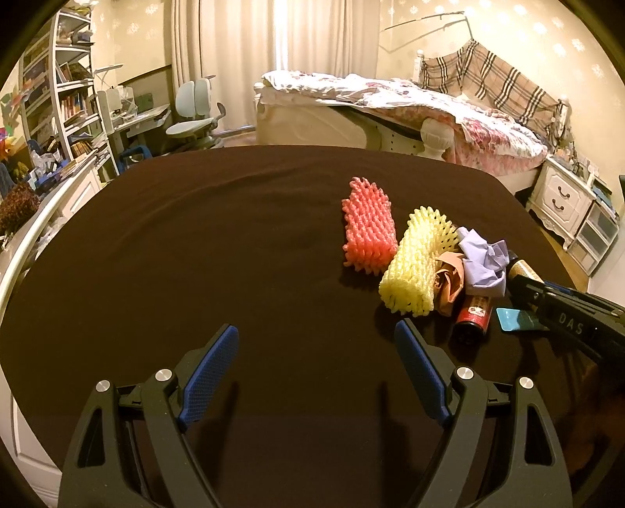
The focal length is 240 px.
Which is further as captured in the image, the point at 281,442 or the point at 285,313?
the point at 285,313

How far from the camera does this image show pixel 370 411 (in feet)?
0.359

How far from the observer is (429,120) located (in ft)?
1.565

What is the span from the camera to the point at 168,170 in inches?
12.96

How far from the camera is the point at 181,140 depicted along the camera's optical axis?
1.961 meters

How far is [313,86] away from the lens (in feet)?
2.842

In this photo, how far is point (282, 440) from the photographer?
0.099 m

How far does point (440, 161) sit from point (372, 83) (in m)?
0.906

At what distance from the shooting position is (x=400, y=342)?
0.342 ft

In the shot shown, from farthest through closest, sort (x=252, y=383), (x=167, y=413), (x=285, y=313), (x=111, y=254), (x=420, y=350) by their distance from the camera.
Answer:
(x=111, y=254) > (x=285, y=313) > (x=252, y=383) > (x=420, y=350) > (x=167, y=413)

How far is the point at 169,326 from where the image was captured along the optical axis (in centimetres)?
14.2

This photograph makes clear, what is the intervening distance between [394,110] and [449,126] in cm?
16.5

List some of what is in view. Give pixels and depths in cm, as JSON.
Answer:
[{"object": "teal scrap", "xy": [511, 319], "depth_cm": 13.9}]

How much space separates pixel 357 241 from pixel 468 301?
88 millimetres

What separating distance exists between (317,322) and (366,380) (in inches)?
1.89

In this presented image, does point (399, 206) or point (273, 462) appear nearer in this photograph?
point (273, 462)

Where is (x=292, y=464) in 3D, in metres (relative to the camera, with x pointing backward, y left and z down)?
(-0.089, 0.011, 0.102)

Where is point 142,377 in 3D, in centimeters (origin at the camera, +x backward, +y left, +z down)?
(-11.3, 11.2, 7.5)
